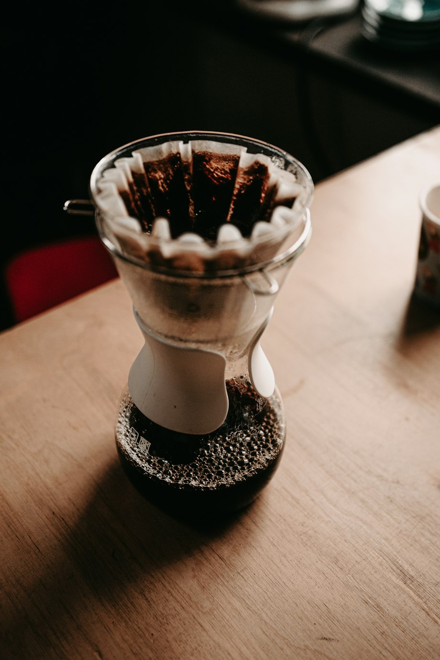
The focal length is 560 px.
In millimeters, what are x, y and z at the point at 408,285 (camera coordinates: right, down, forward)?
(254, -60, 753)

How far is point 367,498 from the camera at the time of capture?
527mm

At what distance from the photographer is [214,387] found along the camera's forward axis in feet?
1.43

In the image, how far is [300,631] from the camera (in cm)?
44

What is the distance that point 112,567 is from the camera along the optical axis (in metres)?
0.47

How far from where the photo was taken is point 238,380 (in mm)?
474

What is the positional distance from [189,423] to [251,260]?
0.15 meters

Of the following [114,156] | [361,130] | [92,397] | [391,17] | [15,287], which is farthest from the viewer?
[361,130]

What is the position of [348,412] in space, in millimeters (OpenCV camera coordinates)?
(138, 88, 600)

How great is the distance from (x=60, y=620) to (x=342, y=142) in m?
2.10

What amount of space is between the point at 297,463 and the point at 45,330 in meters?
0.34

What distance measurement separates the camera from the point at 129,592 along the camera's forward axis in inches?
17.9

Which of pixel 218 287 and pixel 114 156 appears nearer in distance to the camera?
pixel 218 287

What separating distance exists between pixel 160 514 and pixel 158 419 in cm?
11

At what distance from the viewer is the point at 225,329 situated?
40cm

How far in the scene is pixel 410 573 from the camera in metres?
0.48

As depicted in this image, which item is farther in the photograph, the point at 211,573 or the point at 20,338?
the point at 20,338

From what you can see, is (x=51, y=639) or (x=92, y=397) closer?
(x=51, y=639)

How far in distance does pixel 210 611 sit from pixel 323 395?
0.26m

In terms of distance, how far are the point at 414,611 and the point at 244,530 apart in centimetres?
15

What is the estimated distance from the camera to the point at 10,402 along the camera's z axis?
1.97 feet

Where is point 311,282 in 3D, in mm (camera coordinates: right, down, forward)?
(122, -63, 749)

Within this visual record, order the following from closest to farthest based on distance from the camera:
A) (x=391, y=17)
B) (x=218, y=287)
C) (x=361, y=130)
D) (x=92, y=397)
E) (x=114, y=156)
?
(x=218, y=287), (x=114, y=156), (x=92, y=397), (x=391, y=17), (x=361, y=130)
